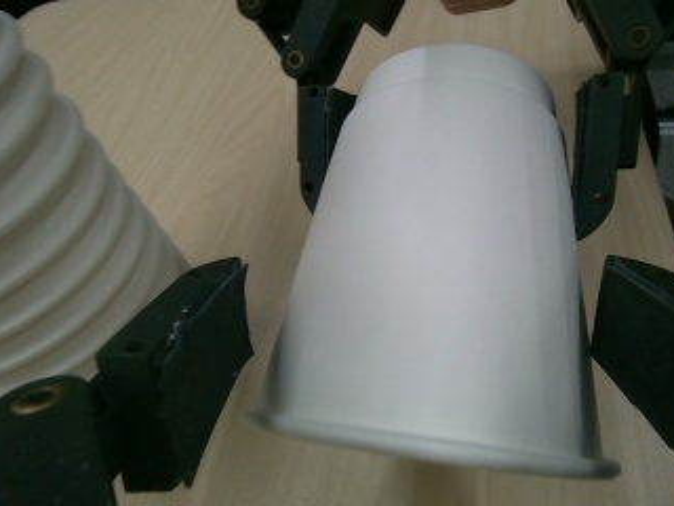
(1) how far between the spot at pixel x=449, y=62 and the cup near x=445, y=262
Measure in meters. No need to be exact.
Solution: Close to 0.05 meters.
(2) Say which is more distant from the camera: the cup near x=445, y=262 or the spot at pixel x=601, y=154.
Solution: The spot at pixel x=601, y=154.
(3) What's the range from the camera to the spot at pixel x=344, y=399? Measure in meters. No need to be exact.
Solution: Approximately 0.07 meters.
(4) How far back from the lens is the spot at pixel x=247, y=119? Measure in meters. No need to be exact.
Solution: The spot at pixel x=247, y=119 sits about 0.33 meters away.
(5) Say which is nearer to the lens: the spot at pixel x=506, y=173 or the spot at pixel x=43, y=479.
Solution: The spot at pixel x=43, y=479 is closest.
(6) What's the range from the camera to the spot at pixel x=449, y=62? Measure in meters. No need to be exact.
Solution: It's roughly 0.10 meters from the lens.
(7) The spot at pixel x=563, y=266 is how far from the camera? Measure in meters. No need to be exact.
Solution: Roughly 0.08 meters from the viewpoint.
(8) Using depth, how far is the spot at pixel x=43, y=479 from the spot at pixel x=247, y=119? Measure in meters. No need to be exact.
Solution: I get 0.30 meters.
